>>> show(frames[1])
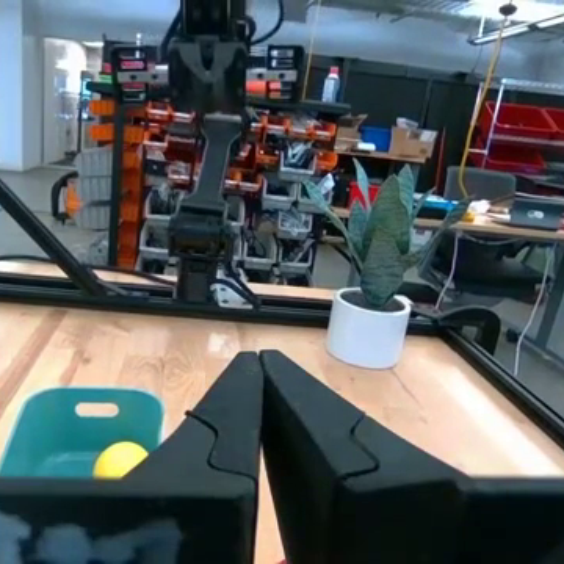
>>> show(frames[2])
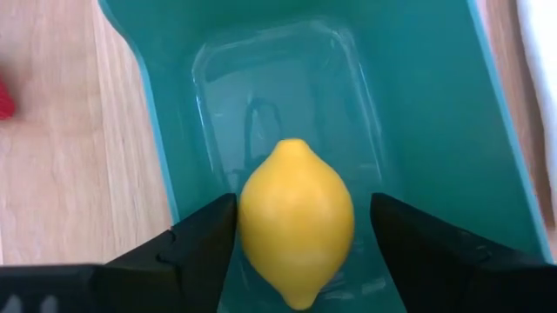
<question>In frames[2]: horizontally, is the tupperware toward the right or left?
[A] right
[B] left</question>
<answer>[A]</answer>
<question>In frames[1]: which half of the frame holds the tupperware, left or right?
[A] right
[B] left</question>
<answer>[B]</answer>
